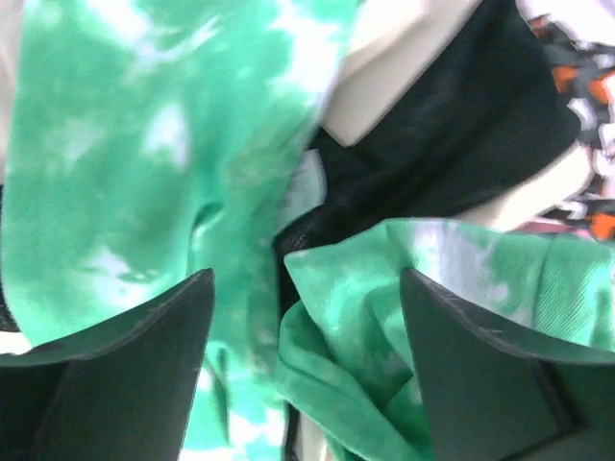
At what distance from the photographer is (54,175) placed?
0.609 feet

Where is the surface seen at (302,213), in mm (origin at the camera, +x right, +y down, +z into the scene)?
(-5, -11, 211)

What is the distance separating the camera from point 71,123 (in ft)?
0.603

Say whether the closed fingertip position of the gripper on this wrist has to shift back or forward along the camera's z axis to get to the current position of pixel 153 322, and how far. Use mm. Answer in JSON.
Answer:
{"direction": "back", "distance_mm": 57}

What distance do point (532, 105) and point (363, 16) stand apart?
9.8cm

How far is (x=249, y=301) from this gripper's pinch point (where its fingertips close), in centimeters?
6.7

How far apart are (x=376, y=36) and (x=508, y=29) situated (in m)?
0.068

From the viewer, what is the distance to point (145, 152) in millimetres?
188

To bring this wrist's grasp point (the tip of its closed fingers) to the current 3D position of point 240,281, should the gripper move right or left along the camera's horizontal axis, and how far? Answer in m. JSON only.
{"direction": "left", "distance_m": 0.036}

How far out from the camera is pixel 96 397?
0.222 feet

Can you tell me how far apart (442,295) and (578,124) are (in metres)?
0.154

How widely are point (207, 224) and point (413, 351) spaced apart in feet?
0.396

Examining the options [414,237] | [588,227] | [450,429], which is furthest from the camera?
[588,227]

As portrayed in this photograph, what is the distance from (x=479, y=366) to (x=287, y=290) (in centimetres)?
14.4

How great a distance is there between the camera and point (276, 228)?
21.3cm

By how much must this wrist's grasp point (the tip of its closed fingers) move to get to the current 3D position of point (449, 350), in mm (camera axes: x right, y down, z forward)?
(38, 12, -53)

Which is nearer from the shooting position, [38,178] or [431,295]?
[431,295]

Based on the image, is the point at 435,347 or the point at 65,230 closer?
the point at 435,347

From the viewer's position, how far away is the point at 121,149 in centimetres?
18.8

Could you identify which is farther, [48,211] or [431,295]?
[48,211]

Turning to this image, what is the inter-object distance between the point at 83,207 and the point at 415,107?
178 mm

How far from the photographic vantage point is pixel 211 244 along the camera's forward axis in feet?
0.646

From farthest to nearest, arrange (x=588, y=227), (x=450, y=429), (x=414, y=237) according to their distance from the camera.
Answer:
(x=588, y=227)
(x=414, y=237)
(x=450, y=429)

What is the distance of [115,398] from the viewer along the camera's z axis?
7.5 cm

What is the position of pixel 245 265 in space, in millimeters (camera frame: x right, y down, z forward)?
(-35, 17, 203)

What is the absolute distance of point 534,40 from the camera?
19.4 centimetres

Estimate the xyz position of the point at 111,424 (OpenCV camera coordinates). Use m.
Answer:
(-0.039, 0.037, 0.073)
